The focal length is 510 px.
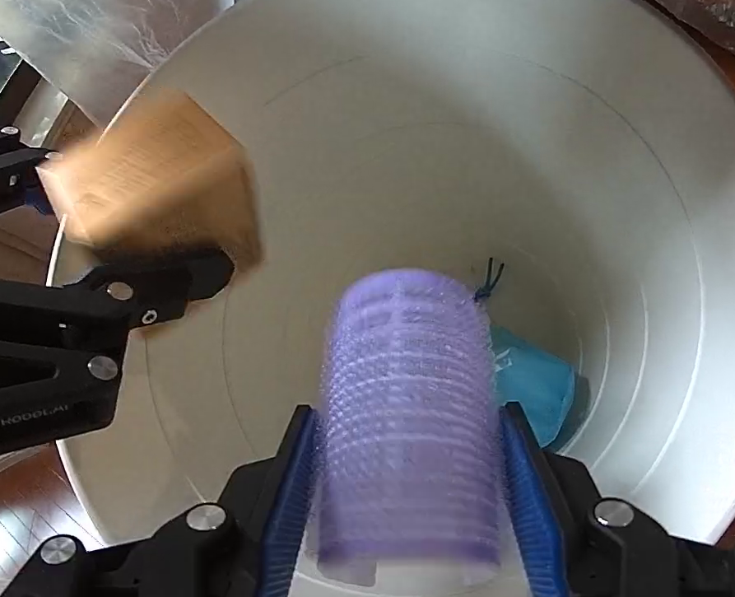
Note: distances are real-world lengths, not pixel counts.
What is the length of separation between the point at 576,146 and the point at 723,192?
0.298 feet

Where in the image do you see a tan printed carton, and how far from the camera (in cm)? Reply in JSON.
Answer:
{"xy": [162, 181], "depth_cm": 14.0}

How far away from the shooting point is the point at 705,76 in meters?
0.131

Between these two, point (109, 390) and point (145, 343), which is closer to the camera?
point (109, 390)

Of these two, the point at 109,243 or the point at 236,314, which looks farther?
the point at 236,314

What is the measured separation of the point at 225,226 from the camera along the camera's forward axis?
0.165 meters

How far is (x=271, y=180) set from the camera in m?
0.286

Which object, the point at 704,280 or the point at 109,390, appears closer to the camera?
the point at 109,390

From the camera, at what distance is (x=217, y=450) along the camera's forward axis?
0.755 feet

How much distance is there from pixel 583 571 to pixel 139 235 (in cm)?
13.8

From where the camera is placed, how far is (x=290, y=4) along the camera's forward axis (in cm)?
21.3

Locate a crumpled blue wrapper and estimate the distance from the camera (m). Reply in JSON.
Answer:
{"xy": [534, 380], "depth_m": 0.292}

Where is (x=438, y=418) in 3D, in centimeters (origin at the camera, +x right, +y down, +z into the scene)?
(1.4, 2.4, 10.0)

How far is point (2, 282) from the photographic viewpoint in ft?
0.345

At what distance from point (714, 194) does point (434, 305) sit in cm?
11.6

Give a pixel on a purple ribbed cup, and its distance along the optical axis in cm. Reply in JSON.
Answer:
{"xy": [405, 429], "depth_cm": 9.8}

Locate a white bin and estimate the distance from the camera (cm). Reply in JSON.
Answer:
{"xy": [434, 92], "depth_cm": 24.7}

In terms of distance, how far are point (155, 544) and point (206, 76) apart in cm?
22.1

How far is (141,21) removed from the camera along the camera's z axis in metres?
0.434

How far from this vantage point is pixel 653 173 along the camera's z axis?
0.183 meters

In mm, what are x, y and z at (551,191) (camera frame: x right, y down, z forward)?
(99, -59, 260)
